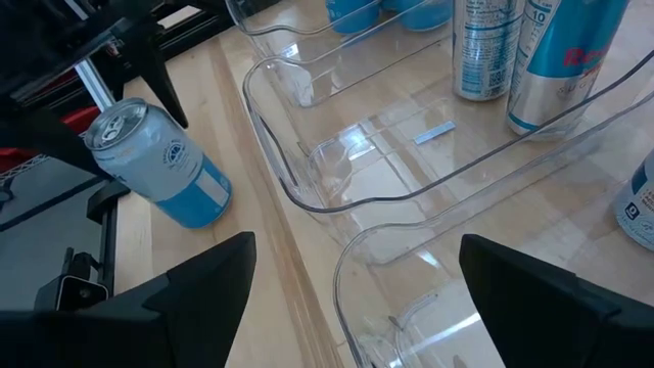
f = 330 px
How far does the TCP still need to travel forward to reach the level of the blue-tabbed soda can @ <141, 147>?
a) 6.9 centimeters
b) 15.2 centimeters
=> b)
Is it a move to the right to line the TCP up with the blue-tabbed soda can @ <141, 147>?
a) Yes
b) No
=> b)
